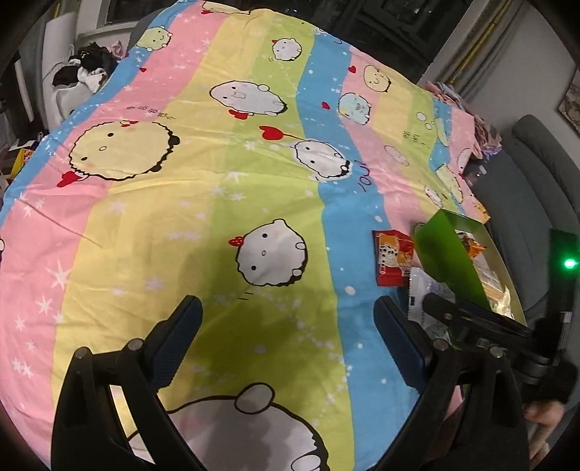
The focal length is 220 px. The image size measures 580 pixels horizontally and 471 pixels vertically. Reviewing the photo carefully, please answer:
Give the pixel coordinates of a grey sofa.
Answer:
(536,174)

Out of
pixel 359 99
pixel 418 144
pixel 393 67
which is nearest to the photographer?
pixel 359 99

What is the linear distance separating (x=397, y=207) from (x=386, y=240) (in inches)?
4.61

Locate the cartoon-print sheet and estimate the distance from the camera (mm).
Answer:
(217, 181), 227 mm

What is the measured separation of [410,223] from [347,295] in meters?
0.202

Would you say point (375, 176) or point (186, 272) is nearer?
point (186, 272)

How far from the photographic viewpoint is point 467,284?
0.663 feet

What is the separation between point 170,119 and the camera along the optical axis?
258mm

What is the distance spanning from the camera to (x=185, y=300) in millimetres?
98

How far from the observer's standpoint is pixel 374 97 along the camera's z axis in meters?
0.512

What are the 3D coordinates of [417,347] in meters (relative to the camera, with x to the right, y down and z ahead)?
(0.048, 0.042, 0.066)

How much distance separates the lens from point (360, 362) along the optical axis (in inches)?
6.46

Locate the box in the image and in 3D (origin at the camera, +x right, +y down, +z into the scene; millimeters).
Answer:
(450, 253), at (205, 22, 231)

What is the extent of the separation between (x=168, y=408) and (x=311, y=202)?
0.817ft

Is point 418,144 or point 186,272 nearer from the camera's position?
point 186,272

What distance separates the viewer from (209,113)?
0.979 feet

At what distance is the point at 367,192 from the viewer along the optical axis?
32.7cm

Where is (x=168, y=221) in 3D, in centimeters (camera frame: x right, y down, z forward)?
(-11.0, -1.4, 17.9)

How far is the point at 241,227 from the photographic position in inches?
8.11

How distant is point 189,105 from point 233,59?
0.205 m
